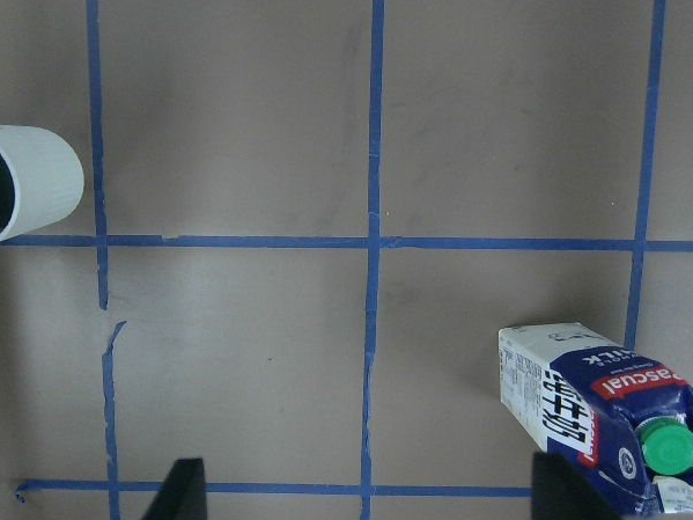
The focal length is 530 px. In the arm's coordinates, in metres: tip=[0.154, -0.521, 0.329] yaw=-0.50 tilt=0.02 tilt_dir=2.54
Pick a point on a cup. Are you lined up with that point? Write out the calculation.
Cup: at (17, 176)
Spot straight below the gripper: (348, 303)
Offset right in the picture: about -0.221 m
Offset up in the picture: about 0.107 m
Picture right, in the arm's axes = (cos(yaw), sin(yaw)) = (cos(-0.50), sin(-0.50)) = (0.878, -0.479)
Picture up, in the arm's axes = (-sin(yaw), cos(yaw)) = (0.479, 0.878)
Move = offset right * picture right + offset up * picture up = -0.221 * (0.878, -0.479) + 0.107 * (0.479, 0.878) = (-0.143, 0.200) m
Goal = tip + move = (0.154, -0.521) + (-0.143, 0.200) = (0.011, -0.321) m
Distance to move = sqrt((-0.143)^2 + 0.200^2) = 0.246 m
Lined up (within 0.02 m)? 0.246 >= 0.02, so no
